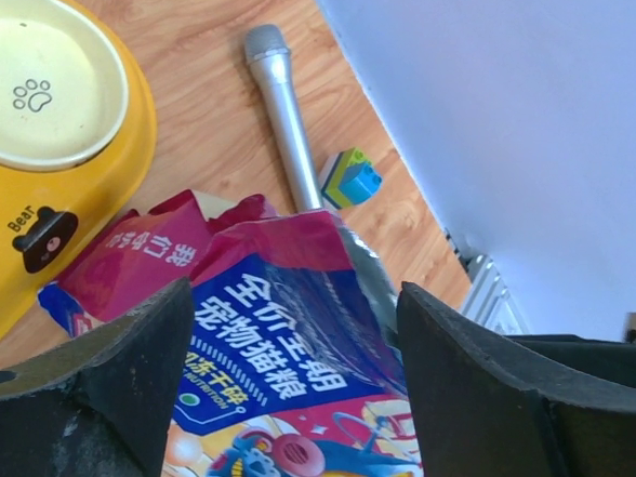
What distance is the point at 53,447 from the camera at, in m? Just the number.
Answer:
0.061
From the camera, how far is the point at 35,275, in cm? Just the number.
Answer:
33.1
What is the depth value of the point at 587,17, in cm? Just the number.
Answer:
50.3
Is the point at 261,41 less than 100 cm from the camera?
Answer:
Yes
